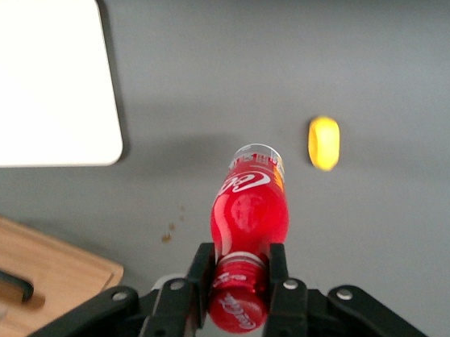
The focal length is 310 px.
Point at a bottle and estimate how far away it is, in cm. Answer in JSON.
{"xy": [250, 214], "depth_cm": 16.8}
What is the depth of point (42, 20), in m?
0.440
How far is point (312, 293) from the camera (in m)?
0.109
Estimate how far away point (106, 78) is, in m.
0.467
